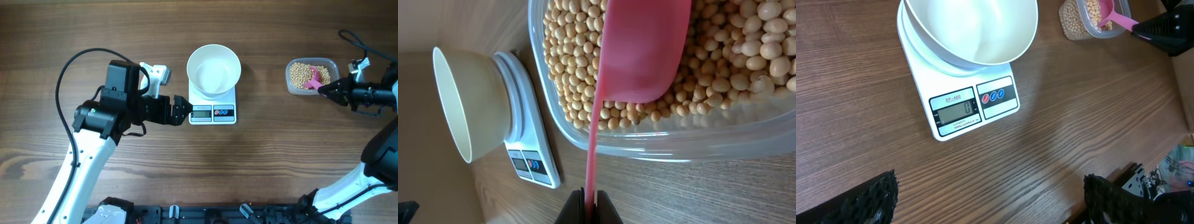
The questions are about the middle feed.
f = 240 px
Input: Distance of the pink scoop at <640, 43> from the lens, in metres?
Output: about 0.099 m
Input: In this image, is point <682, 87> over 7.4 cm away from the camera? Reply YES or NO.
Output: YES
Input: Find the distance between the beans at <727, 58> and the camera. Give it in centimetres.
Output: about 10.8 cm
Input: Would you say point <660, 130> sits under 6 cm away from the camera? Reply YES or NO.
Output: NO
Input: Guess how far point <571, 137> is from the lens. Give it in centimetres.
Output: about 15.6 cm
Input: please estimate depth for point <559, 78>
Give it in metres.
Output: about 0.157 m
